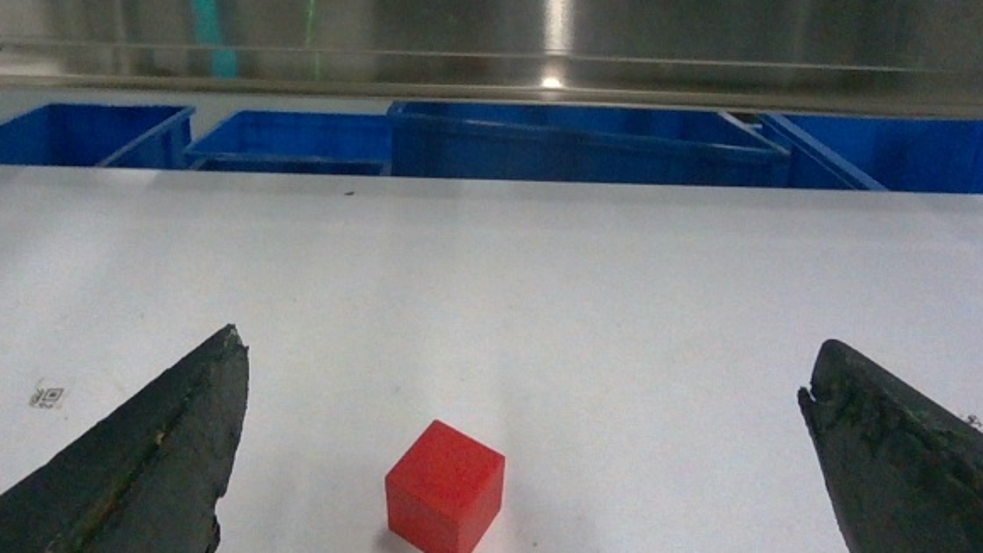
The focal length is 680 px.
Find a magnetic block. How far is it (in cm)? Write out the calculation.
Position in the image: (444, 496)
Opposite edges: (410, 542), (477, 441)
Size in pixels = √((477 − 410)² + (542 − 441)²) = 121 px
Physical size ≈ 4.7 cm
Depth = focal length × physical size / size in pixels = 680 × 4.7 / 121 = 26.4 cm
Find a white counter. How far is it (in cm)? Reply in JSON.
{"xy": [621, 289], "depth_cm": 42.0}
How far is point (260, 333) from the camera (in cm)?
37.9
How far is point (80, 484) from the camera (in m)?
0.068
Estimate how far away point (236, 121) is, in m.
1.443
